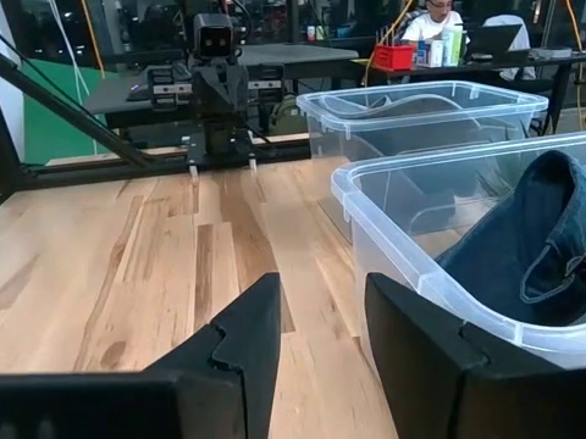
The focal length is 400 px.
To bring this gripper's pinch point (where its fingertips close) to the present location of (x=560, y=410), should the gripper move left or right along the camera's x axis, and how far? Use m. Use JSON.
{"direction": "right", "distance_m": 0.017}

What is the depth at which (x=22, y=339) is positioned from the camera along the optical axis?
34.6 cm

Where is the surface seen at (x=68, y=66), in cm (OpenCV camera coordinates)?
(-185.1, -126.7, 321.8)

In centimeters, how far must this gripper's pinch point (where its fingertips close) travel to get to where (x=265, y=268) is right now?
32.5

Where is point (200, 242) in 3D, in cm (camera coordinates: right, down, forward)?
(-11.4, 2.8, 48.9)

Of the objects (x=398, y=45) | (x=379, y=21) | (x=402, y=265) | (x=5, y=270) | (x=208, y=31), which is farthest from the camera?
(x=379, y=21)

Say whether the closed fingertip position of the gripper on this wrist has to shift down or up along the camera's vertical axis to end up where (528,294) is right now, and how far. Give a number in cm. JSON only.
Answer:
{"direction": "down", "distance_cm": 2.9}

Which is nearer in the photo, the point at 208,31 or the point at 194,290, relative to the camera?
the point at 194,290

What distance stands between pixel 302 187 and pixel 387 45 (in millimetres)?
2043

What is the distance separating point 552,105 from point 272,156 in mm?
3002

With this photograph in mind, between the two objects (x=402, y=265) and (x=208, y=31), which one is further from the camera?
(x=208, y=31)

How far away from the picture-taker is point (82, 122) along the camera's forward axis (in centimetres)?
64.9

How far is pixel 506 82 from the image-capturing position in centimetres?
299.1

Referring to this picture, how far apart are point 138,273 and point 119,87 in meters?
1.051

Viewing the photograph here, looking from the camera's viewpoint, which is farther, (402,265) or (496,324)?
(402,265)

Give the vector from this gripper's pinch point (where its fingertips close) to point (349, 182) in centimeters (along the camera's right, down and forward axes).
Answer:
(2.5, -4.2, 13.7)

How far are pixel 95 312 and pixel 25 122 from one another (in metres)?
3.327

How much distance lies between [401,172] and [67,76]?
3.625 m

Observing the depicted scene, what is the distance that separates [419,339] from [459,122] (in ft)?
1.251

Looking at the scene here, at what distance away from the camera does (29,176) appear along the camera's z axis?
26.44 inches

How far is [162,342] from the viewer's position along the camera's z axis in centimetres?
33.6

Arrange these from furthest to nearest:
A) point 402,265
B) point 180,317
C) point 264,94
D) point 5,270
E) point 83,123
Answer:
point 83,123, point 264,94, point 5,270, point 180,317, point 402,265

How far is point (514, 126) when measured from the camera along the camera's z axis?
0.422 meters

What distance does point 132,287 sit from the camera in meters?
0.412

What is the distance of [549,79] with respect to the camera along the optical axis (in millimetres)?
3032

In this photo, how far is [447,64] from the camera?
2323 millimetres

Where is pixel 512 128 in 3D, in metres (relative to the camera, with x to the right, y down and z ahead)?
(0.236, -0.098, 0.422)
